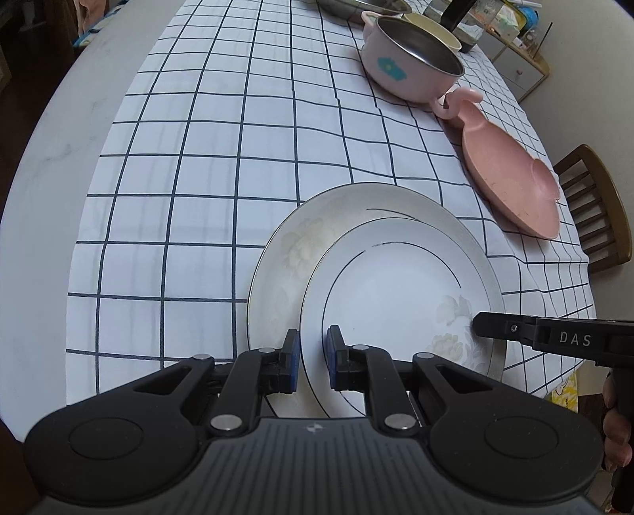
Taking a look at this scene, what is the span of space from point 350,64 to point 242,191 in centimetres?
23.6

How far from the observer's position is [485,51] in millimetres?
734

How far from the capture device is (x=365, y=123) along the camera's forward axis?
0.272 meters

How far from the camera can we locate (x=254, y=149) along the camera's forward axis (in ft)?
0.742

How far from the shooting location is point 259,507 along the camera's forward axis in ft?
0.118

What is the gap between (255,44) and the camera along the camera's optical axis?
0.275m

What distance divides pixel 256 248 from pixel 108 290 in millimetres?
108

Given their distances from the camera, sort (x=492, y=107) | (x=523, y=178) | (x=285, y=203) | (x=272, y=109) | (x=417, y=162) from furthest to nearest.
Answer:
1. (x=492, y=107)
2. (x=523, y=178)
3. (x=417, y=162)
4. (x=272, y=109)
5. (x=285, y=203)

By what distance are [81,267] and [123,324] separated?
0.053m

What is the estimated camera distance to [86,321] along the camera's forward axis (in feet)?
0.494

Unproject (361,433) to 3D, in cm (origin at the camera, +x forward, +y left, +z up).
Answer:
(5.6, -1.0, -3.6)

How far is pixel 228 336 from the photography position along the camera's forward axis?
0.583 feet

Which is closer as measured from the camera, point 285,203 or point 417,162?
point 285,203

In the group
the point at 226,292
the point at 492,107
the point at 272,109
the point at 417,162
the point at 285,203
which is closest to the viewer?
the point at 226,292

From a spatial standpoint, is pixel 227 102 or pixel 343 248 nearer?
pixel 343 248

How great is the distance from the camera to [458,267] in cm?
20.7

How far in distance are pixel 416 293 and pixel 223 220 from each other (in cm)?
14.4

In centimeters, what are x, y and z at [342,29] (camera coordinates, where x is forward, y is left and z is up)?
(34.1, -4.5, 35.3)

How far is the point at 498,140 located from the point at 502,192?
0.274 ft

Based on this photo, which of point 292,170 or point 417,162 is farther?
point 417,162

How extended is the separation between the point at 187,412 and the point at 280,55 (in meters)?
0.351

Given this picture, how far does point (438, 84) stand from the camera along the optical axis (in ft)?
0.849

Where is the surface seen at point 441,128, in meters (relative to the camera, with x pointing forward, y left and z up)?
(0.306, -0.154, 0.162)
